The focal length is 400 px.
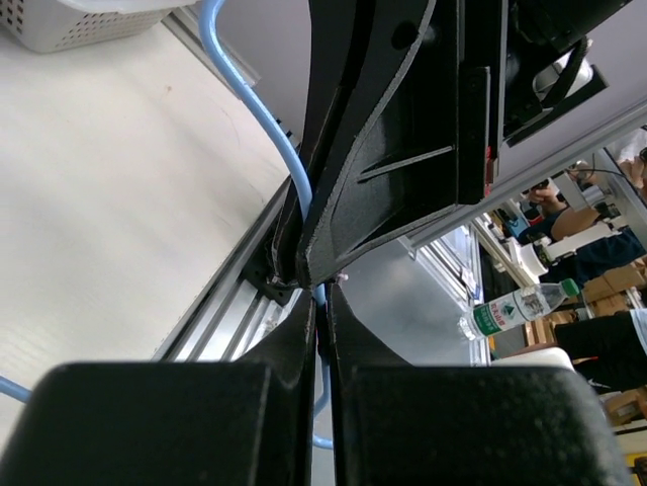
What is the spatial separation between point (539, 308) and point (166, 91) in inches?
28.92

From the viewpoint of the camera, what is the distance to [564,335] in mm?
2457

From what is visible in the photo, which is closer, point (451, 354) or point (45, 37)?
point (45, 37)

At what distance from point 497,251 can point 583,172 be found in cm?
41.8

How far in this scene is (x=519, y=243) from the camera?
138.5 centimetres

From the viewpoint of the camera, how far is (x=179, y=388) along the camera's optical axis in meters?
0.033

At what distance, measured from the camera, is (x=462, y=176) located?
0.153 metres

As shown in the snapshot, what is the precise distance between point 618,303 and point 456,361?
3.735m

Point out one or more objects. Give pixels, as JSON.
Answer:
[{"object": "wire", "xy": [252, 101]}]

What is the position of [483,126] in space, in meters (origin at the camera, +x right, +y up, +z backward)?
(0.059, 0.045, -0.147)

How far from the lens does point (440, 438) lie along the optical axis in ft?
0.100

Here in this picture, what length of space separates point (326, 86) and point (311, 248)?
0.205 feet

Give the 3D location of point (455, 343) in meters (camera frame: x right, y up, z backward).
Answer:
(0.256, -0.194, -0.785)

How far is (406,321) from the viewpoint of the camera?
690 millimetres

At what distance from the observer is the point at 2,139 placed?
1.141 feet

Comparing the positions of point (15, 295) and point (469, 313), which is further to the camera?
point (469, 313)

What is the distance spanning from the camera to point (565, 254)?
4.157 ft

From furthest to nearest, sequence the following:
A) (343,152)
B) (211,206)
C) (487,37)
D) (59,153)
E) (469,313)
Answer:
1. (469,313)
2. (211,206)
3. (59,153)
4. (487,37)
5. (343,152)
